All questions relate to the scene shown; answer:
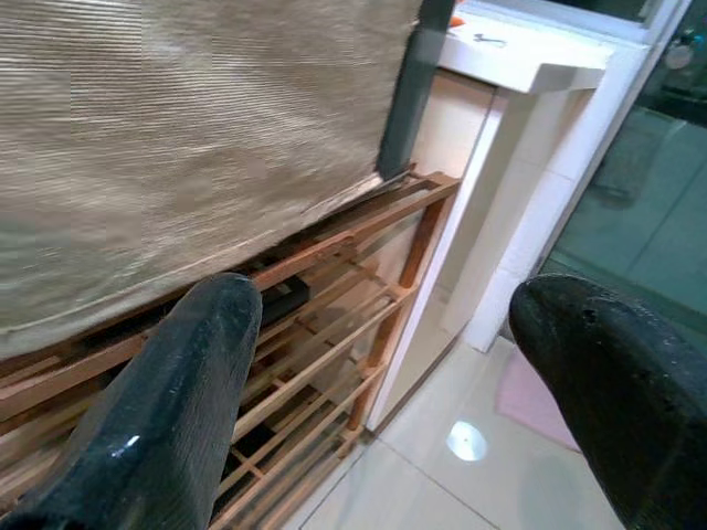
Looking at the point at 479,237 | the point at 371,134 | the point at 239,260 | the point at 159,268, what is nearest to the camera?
the point at 159,268

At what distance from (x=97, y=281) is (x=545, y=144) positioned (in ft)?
2.807

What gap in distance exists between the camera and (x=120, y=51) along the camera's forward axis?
0.620 feet

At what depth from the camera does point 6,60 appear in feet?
0.533

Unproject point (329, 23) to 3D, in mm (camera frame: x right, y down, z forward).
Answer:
(-16, -149, 282)

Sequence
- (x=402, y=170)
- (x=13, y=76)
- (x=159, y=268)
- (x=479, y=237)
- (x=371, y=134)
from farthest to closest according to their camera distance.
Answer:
(x=479, y=237) > (x=402, y=170) > (x=371, y=134) > (x=159, y=268) > (x=13, y=76)

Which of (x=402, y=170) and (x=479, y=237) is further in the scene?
(x=479, y=237)

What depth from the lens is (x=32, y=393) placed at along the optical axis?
0.724 feet

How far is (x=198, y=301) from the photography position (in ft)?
0.267

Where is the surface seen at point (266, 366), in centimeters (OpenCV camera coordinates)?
(-10.7, 13.1, 53.8)

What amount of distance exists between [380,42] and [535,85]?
284 millimetres

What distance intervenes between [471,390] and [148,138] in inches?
40.83

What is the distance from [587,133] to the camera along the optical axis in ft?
3.124

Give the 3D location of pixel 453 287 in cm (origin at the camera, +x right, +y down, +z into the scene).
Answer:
(18.6, 5.7, 84.2)

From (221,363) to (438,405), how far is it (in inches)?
40.90

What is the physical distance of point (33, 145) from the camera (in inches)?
7.03

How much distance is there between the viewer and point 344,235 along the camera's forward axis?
42.2cm

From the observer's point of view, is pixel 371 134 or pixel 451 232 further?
pixel 451 232

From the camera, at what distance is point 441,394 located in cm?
106.2

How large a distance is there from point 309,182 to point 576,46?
0.847 m

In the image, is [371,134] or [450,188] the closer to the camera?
[371,134]

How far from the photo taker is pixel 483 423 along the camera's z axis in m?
1.025
